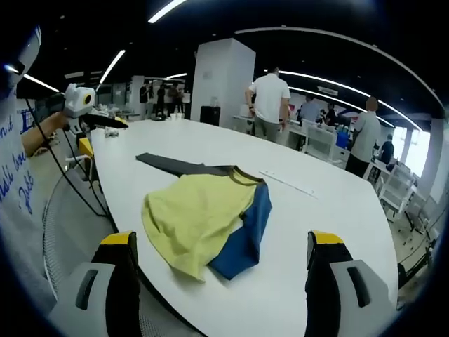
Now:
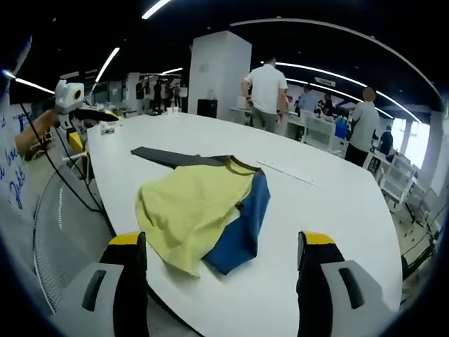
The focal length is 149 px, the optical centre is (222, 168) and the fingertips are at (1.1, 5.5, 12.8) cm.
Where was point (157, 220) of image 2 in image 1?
[164, 227]
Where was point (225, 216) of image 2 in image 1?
[229, 225]
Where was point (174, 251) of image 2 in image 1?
[181, 258]
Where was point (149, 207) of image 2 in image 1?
[155, 214]
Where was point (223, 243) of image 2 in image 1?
[227, 251]
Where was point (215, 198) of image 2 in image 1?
[219, 208]
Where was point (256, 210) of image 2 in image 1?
[258, 221]
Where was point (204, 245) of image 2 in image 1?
[209, 252]
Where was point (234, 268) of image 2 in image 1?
[238, 274]
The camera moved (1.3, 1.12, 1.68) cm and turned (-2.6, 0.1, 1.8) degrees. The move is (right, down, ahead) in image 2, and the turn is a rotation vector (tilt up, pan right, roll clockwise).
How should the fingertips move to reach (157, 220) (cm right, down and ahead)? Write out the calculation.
Match in image 1: (164, 227)
Lens distortion: too large to triangulate
Depth by eye ~ 29.3 cm
Right of the camera ~ -14.3 cm
Down from the camera ~ 11.3 cm
Offset = (right, down, depth) - fingertips = (-14.3, 11.3, 29.3) - (1.1, 5.5, 12.8) = (-15.4, 5.8, 16.5) cm
Is that point where the fingertips would close? no
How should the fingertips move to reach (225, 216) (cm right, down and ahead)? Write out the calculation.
Match in image 1: (229, 225)
Lens distortion: small
With the camera's turn undone = (229, 225) rotated by (2.6, -0.1, -1.8) degrees = (230, 217)
Parallax in x = 230 - 225 = 5 px, too small to triangulate
Depth by eye ~ 32.2 cm
Right of the camera ~ 0.8 cm
Down from the camera ~ 10.7 cm
Offset = (right, down, depth) - fingertips = (0.8, 10.7, 32.2) - (1.1, 5.5, 12.8) = (-0.3, 5.2, 19.4) cm
Is that point where the fingertips would close? no
